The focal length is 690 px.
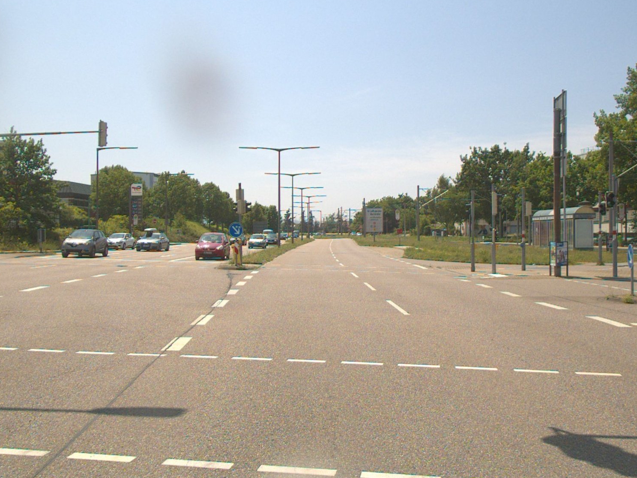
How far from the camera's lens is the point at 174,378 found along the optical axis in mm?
7389

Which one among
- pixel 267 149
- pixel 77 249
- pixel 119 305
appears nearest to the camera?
pixel 119 305

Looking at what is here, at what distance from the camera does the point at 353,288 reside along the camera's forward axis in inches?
782

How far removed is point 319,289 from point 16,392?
13.1 meters

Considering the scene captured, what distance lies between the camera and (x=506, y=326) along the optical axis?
1175 centimetres

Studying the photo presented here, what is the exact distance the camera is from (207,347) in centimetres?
942

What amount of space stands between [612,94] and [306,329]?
2295 inches

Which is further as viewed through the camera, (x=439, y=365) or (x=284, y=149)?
(x=284, y=149)

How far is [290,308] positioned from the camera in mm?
14365

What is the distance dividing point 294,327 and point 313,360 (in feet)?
9.63

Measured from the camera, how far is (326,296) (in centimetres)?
1753

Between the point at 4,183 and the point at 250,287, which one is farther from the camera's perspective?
the point at 4,183

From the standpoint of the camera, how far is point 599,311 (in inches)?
563

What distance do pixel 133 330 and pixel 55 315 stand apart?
259 centimetres

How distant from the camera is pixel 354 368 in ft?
26.1

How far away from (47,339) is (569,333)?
7.97 m

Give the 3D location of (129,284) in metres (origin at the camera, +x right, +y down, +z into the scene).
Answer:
(-5.60, 1.28, 20.57)

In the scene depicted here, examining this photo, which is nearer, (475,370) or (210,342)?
(475,370)

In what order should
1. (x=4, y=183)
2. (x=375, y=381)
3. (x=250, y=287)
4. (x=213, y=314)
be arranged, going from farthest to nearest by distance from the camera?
(x=4, y=183), (x=250, y=287), (x=213, y=314), (x=375, y=381)

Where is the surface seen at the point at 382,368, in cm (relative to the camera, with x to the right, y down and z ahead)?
(74, 143, 797)

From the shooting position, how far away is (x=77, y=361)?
8.34m

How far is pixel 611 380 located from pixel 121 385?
517cm

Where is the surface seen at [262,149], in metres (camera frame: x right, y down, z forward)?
(-5.09, -7.81, 63.22)
